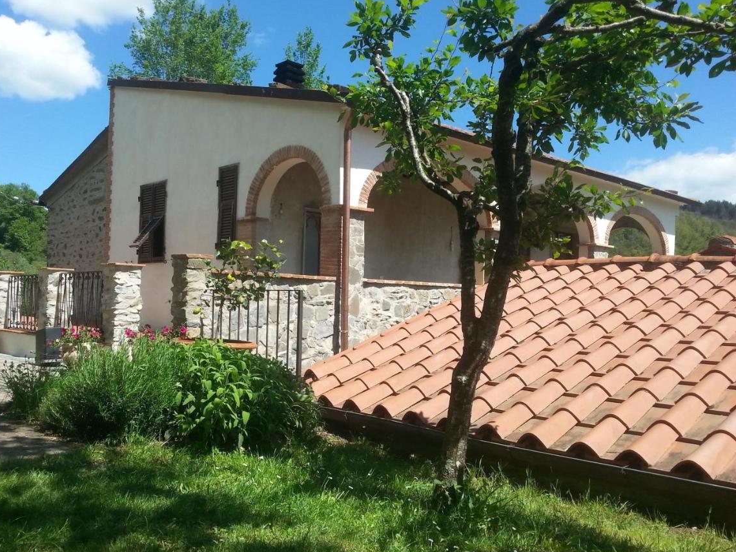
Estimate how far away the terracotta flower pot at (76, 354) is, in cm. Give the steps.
Edge pixels: (61, 347), (92, 347)
Real span: about 34.1 cm
Apparent span = 92 - 61 = 31 px
Focal length: about 690 px
Distance from the camera = focal length * real span / apparent span = 690 * 34.1 / 31 = 759.0 cm
